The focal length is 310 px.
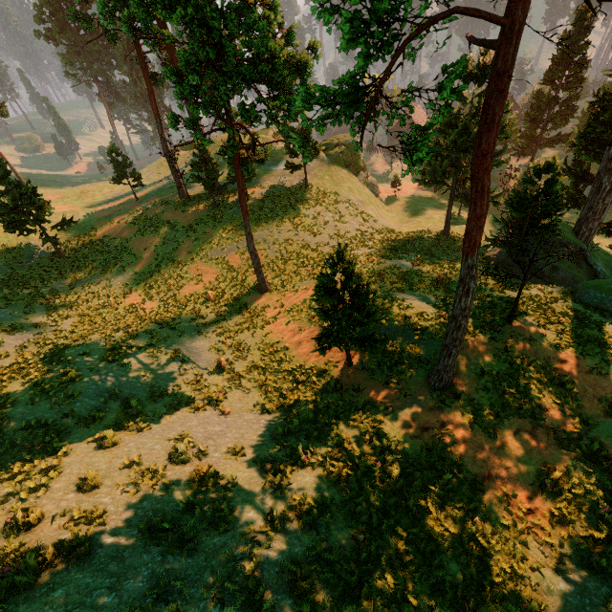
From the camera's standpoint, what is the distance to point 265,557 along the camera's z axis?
6.95m

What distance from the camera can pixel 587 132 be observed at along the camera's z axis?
25484 millimetres

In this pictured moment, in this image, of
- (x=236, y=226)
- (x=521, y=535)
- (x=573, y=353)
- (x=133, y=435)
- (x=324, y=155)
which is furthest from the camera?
(x=324, y=155)

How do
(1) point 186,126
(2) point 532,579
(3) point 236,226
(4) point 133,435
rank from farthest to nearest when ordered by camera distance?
1. (3) point 236,226
2. (1) point 186,126
3. (4) point 133,435
4. (2) point 532,579

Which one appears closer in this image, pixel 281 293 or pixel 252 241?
pixel 252 241

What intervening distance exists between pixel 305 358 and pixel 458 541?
974 cm

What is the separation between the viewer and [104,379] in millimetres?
13617

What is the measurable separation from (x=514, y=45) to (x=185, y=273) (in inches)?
976

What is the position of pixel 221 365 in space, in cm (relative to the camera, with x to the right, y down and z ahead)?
(-463, 327, 1675)

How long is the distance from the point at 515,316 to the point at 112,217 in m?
37.9

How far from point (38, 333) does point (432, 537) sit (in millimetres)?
21557

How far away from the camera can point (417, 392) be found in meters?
12.2

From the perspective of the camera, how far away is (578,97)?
46500mm

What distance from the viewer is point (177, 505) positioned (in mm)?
8047

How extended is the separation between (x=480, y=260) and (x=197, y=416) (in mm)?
25598

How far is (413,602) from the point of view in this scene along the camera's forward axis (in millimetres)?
6637

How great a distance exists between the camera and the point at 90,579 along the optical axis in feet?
19.3

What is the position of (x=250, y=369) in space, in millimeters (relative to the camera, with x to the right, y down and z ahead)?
(-2996, 3406, 16391)

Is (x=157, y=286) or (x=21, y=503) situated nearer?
(x=21, y=503)

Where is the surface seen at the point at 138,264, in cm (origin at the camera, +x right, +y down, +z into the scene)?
(-1500, -372, 2736)

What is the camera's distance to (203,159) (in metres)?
28.6

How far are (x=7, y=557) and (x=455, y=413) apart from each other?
1246cm
